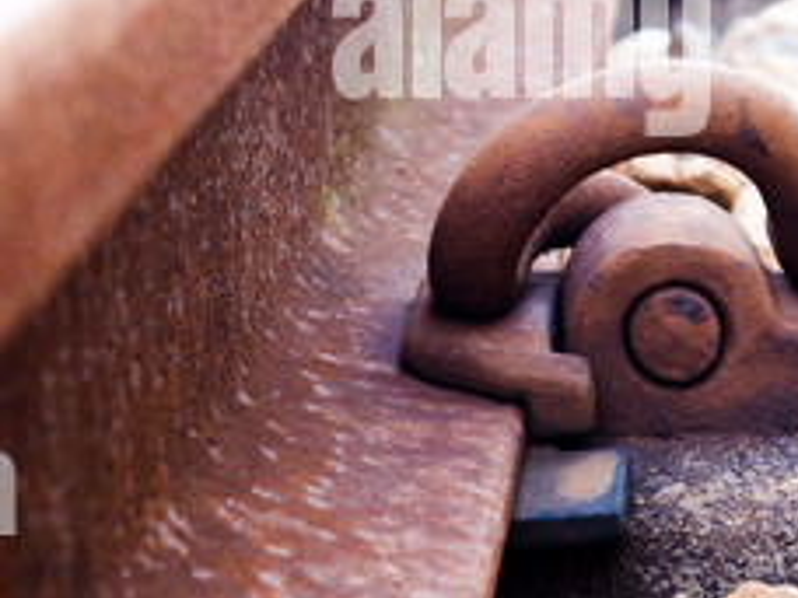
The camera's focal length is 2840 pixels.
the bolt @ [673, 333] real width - 0.9 inches.
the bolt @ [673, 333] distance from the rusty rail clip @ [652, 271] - 0.7 inches.
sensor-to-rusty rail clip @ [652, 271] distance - 25.5 inches.
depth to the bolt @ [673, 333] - 25.8 inches.
